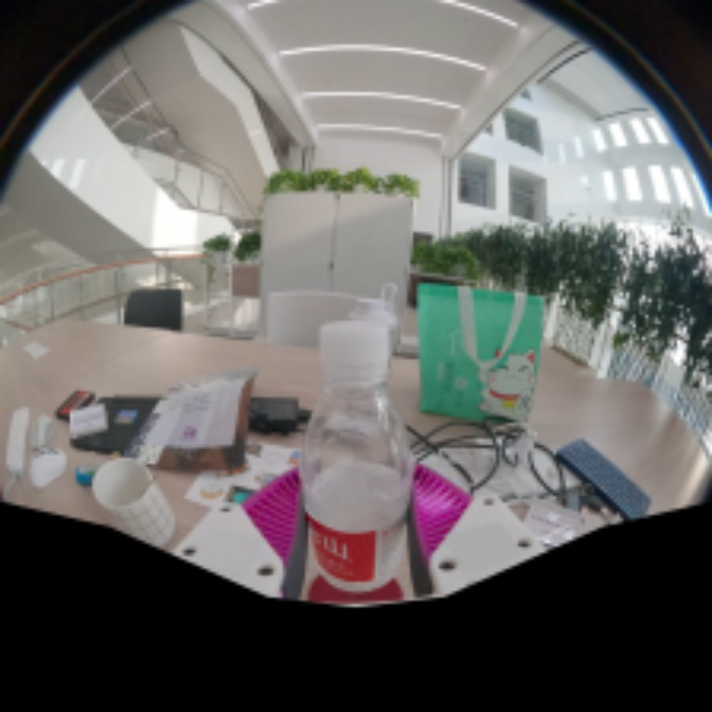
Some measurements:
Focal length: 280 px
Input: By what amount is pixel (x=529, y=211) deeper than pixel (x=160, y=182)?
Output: roughly 2.1 metres
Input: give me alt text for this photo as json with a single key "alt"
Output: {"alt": "fisheye view from a gripper of a clear plastic bottle with a red label, over a cluttered wooden table in a bright atrium with plants"}
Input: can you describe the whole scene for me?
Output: a wide fisheye view shows a gripper with purple fingers around a clear bottle at a wooden table. the table is cluttered with a white grid-pattern mug, a green bag with a lucky cat on it, black cables, a keyboard and other bits. behind it there's a bright, white atrium with lots of green plants and a white cabinet.
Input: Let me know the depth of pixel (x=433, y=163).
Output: roughly 5.5 metres
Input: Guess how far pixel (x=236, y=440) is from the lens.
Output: roughly 0.4 metres
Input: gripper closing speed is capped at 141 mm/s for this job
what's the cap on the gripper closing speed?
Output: the gripper closing speed is capped at 141 mm/s.
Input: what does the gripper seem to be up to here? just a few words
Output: holding or grasping a plastic bottle
